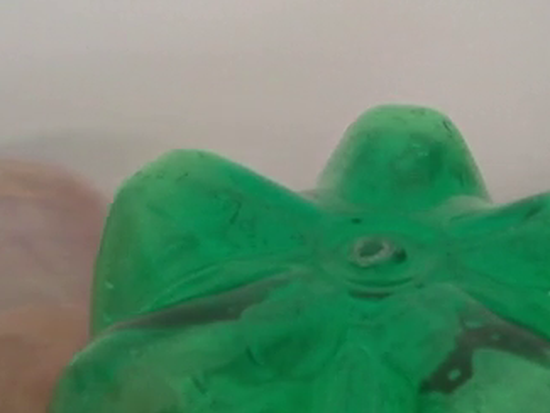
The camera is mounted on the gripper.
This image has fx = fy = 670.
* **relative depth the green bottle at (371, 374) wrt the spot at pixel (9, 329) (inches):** -13
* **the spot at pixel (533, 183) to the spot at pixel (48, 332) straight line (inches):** 22
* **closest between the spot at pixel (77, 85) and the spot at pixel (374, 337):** spot at pixel (374, 337)
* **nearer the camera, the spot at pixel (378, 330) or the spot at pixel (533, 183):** spot at pixel (378, 330)
